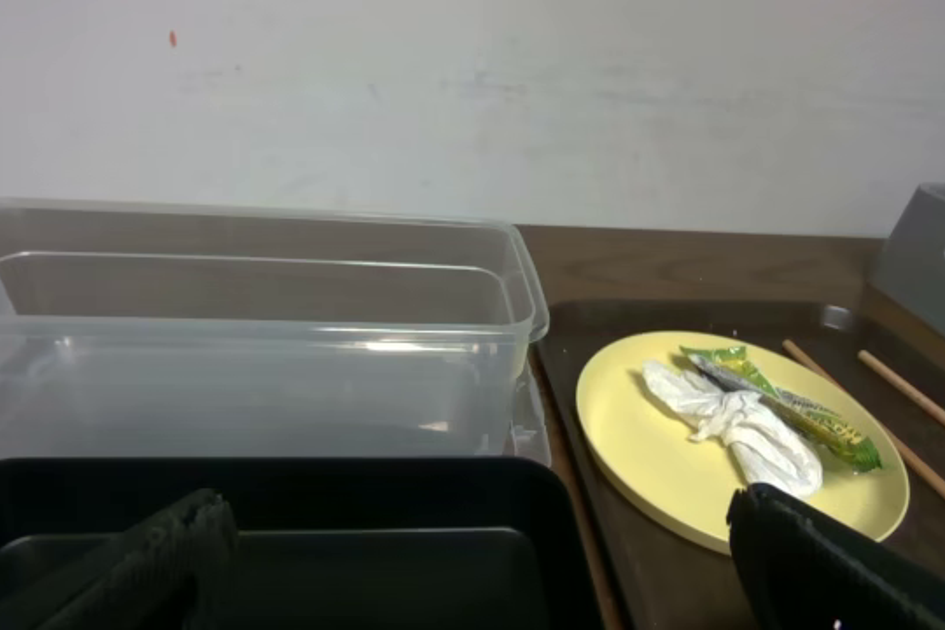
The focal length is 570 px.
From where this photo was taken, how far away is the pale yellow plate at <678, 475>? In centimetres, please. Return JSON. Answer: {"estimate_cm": 32.1}
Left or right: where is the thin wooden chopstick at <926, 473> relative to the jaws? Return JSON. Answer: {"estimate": "right"}
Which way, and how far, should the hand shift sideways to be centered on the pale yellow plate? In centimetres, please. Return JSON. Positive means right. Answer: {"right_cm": 11.4}
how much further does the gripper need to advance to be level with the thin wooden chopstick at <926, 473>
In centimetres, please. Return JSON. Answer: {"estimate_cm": 18.8}
